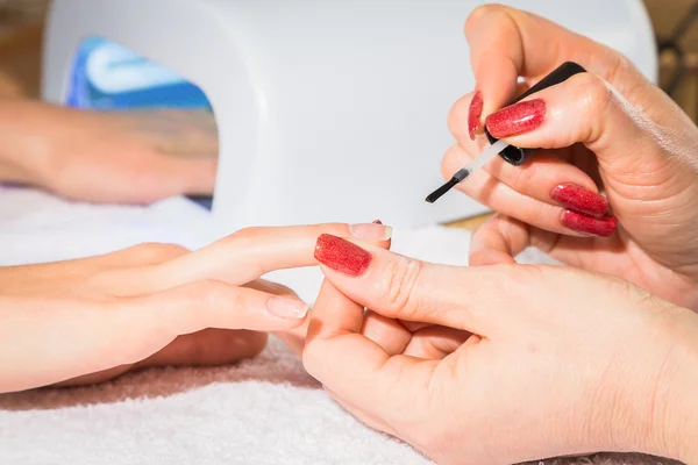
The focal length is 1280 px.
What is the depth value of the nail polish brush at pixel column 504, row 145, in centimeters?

38.9

